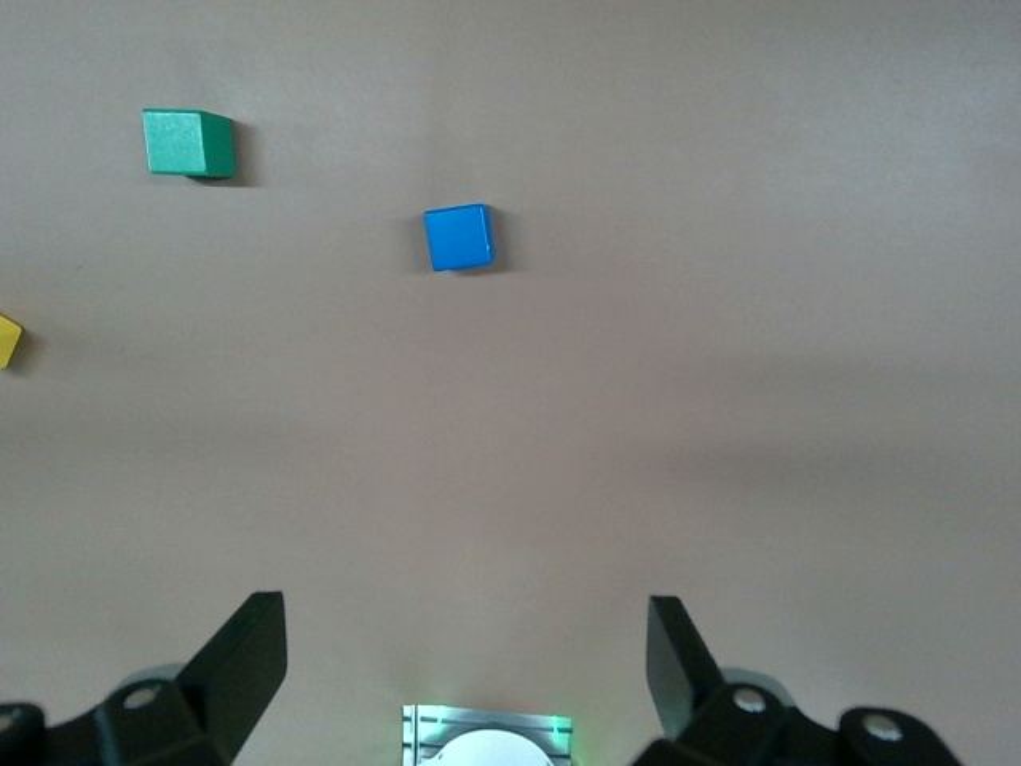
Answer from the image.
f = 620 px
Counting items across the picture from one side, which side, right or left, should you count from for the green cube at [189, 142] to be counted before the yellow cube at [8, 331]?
Right
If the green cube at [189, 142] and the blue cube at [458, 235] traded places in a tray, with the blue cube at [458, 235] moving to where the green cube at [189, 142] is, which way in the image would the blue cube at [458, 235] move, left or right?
Left
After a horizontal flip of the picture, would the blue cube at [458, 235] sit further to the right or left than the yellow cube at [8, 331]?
Left
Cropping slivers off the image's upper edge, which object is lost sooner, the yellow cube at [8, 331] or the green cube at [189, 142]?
The green cube
